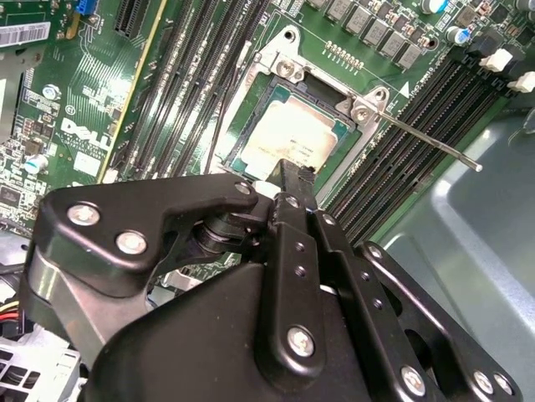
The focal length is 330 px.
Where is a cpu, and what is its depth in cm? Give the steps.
Location: (295, 138)
Edge pixels: (256, 125), (320, 166)
Size in the image = √((320 - 256)² + (166 - 125)²) = 76 px
Real size ≈ 4.2 cm
Distance from the camera = focal length · real size / size in the image = 330 · 4.2 / 76 = 18.2 cm
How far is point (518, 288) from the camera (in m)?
0.14
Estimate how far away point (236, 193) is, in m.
0.11
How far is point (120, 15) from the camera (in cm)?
14.3
